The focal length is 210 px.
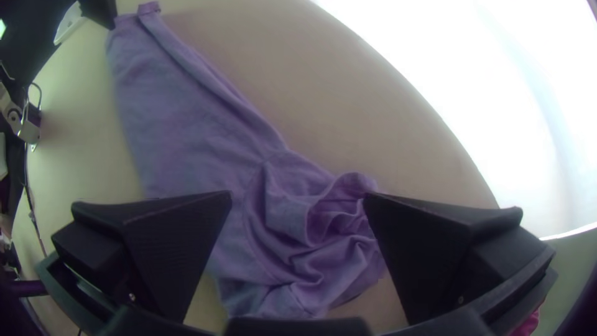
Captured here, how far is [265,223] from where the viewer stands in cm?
21.2

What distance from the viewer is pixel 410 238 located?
0.064 meters

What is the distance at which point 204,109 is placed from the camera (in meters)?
0.258

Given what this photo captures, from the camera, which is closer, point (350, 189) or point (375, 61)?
point (350, 189)

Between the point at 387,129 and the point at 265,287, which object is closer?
the point at 265,287

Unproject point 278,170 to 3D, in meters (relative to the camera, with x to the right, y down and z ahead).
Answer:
(-0.023, 0.032, 0.246)

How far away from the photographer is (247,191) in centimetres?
22.8

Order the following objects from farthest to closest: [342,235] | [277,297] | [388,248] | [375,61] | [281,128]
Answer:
[375,61] → [281,128] → [342,235] → [277,297] → [388,248]

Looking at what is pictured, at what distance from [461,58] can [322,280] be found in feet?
1.736

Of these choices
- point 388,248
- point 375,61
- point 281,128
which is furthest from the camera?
point 375,61

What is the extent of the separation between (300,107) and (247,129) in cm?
7.6

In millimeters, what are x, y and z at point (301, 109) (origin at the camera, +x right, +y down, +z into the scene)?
(3, -43, 280)

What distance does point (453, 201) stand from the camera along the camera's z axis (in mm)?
272

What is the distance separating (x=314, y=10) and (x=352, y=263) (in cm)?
41.8

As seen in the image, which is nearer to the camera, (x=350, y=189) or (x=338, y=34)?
(x=350, y=189)

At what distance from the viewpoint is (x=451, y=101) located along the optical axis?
34.3cm

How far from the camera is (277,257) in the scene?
7.78 inches

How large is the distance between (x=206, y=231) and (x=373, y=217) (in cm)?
7.6

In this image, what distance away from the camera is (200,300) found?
0.183 metres

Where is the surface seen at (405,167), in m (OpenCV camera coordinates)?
(0.151, 0.035, 0.277)

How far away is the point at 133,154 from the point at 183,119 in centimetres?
9.0

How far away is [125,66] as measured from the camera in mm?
261
